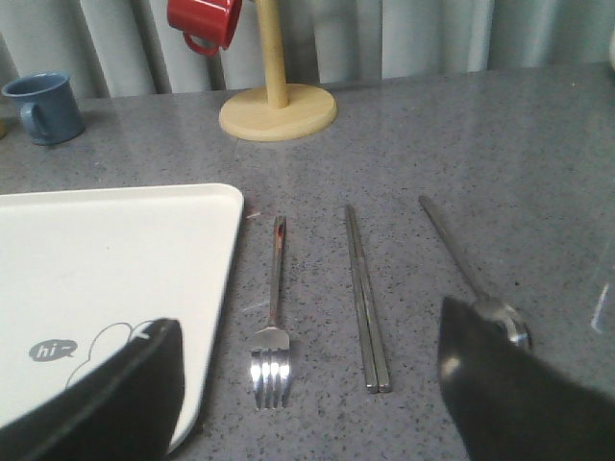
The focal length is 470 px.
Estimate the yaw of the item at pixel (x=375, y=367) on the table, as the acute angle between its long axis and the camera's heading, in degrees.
2 deg.
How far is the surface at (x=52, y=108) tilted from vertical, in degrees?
3 deg.
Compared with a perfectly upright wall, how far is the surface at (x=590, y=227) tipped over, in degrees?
90 deg.
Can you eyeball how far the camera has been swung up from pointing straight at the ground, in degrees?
52 deg.
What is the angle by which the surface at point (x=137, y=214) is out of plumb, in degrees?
89 deg.
